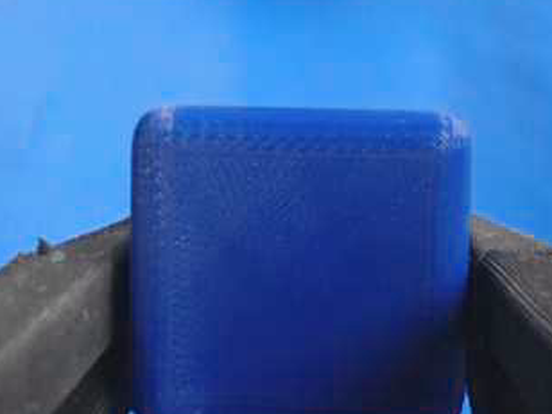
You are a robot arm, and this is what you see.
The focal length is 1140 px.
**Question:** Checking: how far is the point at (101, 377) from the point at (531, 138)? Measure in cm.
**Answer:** Approximately 38.9cm

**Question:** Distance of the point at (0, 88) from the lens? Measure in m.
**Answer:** Approximately 0.516m

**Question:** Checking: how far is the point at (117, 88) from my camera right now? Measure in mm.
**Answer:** Approximately 518mm

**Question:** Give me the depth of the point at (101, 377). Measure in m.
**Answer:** Approximately 0.145m

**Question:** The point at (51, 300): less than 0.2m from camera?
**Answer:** Yes

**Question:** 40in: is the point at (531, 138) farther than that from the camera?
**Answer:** No

